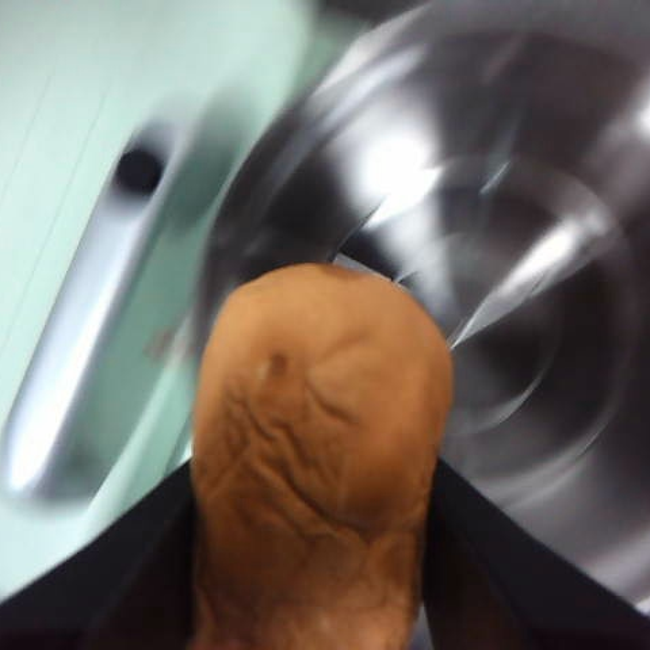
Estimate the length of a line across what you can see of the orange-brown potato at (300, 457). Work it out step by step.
Physical size ≈ 3.9 cm
Edges: (194, 454), (436, 461)
Size in the image = √((436 − 194)² + (461 − 454)²) = 242 px
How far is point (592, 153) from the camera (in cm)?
21.5
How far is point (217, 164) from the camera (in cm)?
22.5
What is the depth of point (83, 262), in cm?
19.5
